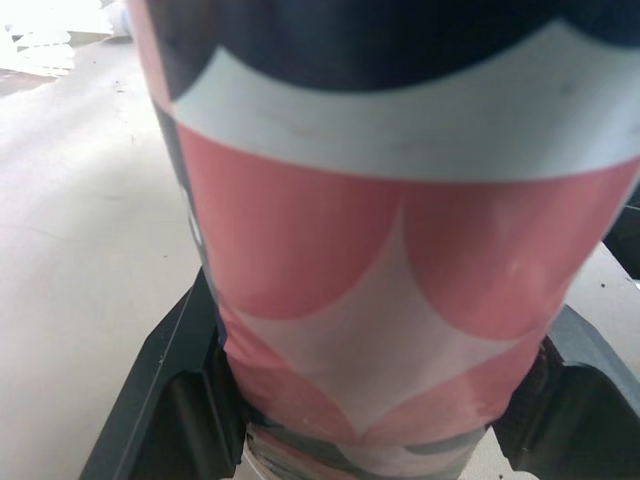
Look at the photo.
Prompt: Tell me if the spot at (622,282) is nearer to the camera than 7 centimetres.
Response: no

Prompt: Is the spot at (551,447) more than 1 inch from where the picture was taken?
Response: yes

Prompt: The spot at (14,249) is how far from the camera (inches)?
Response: 5.7 inches

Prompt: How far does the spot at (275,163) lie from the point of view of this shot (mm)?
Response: 44 millimetres

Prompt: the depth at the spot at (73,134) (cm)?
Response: 20.1 centimetres

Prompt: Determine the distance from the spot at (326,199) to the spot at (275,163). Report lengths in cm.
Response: 0.7 centimetres

